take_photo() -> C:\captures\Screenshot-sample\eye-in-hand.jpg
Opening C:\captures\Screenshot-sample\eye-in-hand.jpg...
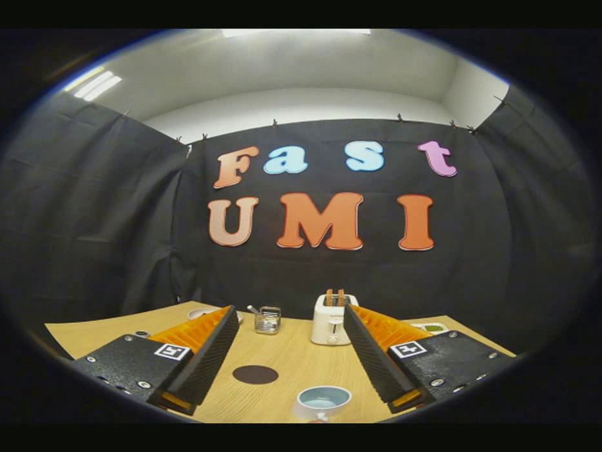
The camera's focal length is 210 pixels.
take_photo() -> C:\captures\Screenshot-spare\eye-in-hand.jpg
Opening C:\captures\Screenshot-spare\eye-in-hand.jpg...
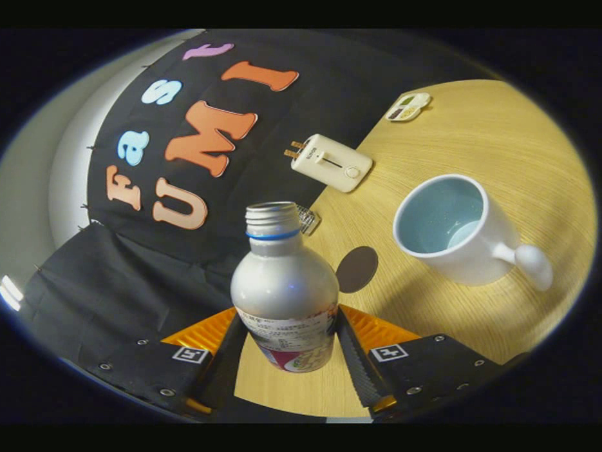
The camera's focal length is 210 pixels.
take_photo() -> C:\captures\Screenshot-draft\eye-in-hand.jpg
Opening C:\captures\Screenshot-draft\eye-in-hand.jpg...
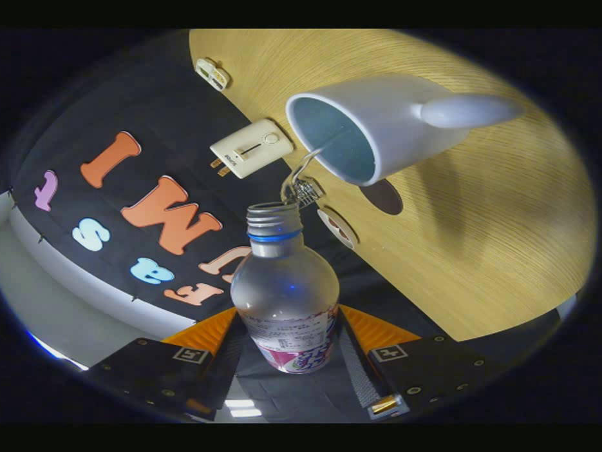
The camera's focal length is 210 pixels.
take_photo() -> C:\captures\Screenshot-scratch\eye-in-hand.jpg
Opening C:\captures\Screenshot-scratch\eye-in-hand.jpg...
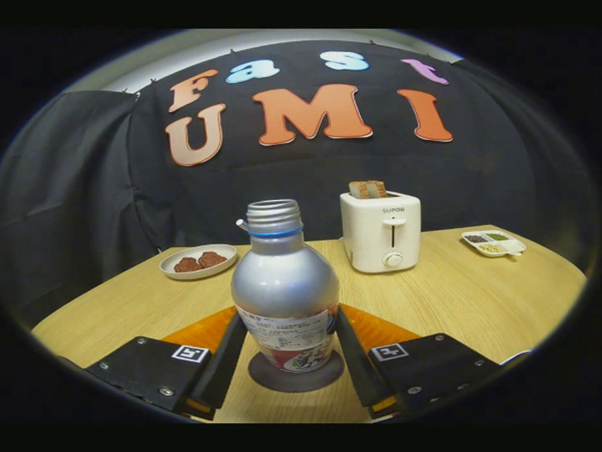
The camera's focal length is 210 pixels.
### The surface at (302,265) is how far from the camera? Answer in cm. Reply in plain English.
Roughly 11.1 centimetres.

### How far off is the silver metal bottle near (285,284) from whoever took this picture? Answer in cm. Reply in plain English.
Maybe 10.3 centimetres.

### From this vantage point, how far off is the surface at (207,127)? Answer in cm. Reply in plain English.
Maybe 69.7 centimetres.

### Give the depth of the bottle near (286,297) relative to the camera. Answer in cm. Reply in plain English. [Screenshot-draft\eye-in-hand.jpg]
9.5 centimetres or so.

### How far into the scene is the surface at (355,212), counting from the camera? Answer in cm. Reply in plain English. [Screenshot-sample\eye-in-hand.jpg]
The camera is 90.1 centimetres from the surface at (355,212).

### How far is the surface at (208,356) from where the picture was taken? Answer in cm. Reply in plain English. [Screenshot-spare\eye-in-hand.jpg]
6.3 centimetres from the camera.

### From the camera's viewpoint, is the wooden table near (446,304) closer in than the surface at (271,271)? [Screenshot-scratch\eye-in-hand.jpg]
no

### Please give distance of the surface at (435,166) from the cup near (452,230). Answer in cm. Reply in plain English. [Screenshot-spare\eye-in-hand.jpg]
I'd say 13.9 centimetres.

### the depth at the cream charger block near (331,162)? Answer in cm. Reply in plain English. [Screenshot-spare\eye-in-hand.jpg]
44.4 centimetres, roughly.

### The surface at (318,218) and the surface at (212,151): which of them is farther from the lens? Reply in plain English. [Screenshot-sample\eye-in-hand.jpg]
The farther one is the surface at (212,151).

